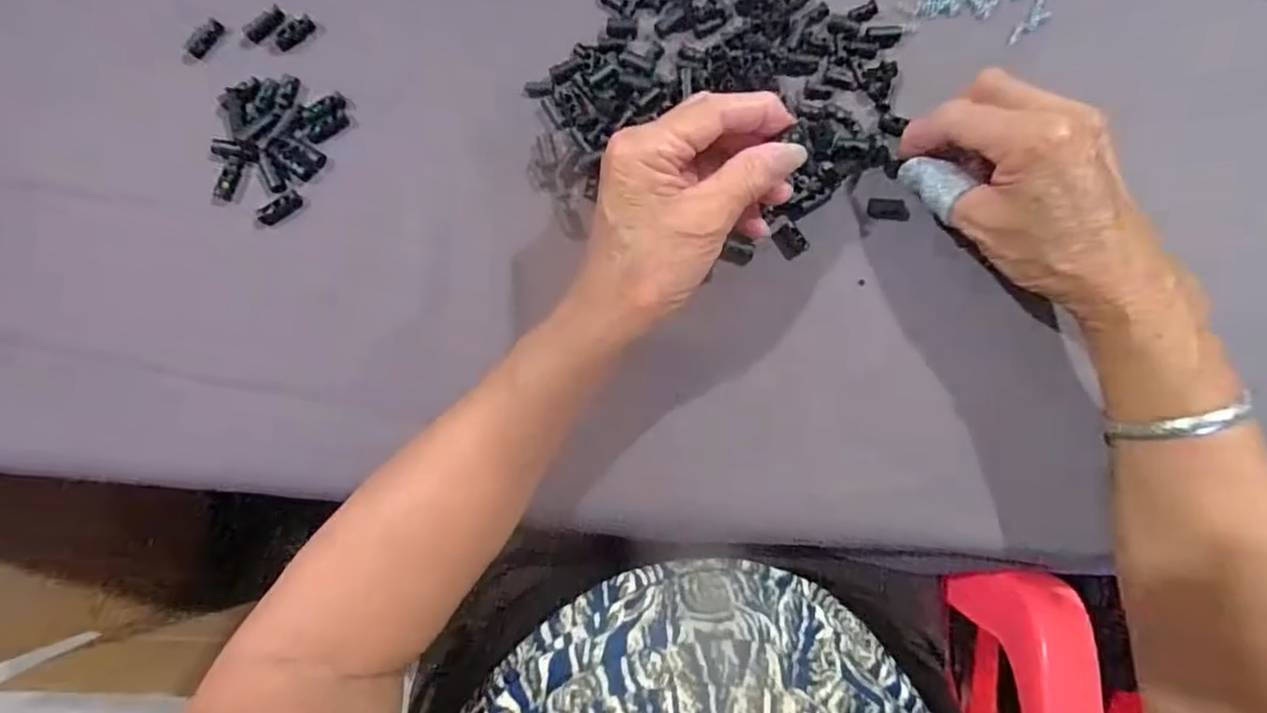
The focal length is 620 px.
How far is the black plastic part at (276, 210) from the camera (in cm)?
34.9
